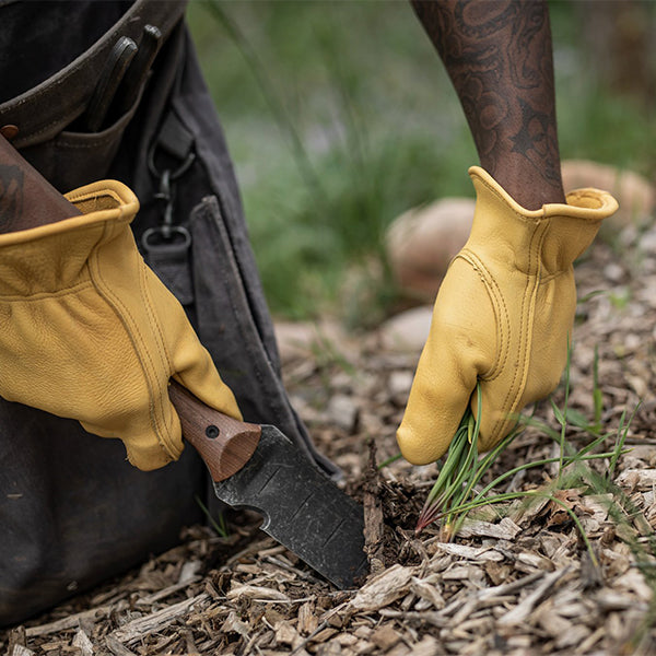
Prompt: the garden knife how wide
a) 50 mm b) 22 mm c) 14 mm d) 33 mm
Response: a

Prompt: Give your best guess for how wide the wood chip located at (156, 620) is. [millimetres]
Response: 12 mm

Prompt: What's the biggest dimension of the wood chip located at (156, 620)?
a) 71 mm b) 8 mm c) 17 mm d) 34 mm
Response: a

